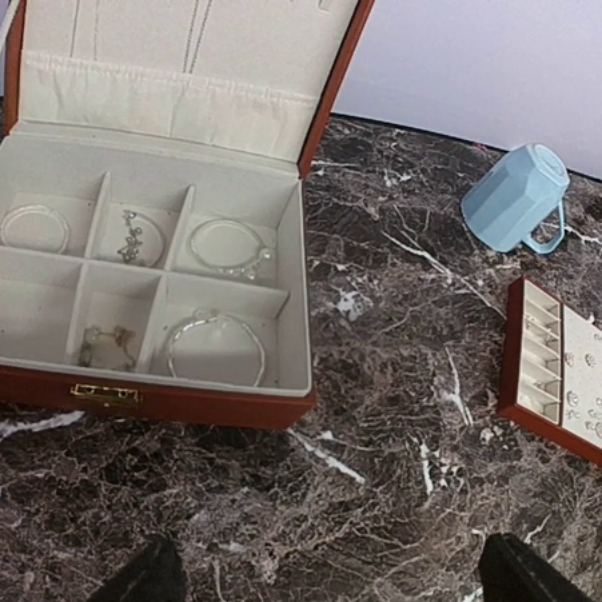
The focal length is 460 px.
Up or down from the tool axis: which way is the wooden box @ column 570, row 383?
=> down
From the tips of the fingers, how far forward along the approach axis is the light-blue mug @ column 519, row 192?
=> 37 cm
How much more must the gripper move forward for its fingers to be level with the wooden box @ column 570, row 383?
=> 28 cm
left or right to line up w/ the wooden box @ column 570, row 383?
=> right
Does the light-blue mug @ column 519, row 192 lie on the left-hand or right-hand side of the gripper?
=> right
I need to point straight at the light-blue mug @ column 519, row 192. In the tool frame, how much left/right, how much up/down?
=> 19 cm right, 4 cm up
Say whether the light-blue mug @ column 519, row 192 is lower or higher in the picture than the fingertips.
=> higher
